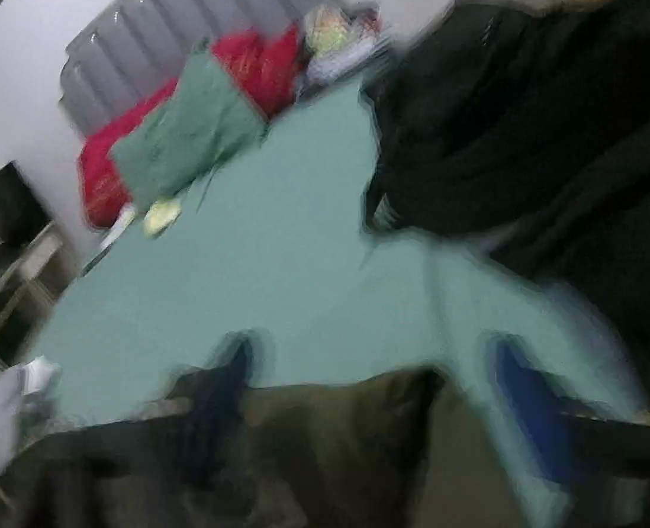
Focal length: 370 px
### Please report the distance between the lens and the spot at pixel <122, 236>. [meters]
Roughly 1.210 meters

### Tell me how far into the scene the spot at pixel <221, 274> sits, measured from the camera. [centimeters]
Roughly 54.0 centimeters

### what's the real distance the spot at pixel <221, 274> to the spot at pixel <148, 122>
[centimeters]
Roughly 93.9 centimeters

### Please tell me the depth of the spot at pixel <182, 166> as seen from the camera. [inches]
Roughly 41.0 inches

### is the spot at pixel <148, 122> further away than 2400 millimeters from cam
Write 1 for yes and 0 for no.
0

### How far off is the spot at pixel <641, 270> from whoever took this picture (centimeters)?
Roughly 14.7 centimeters

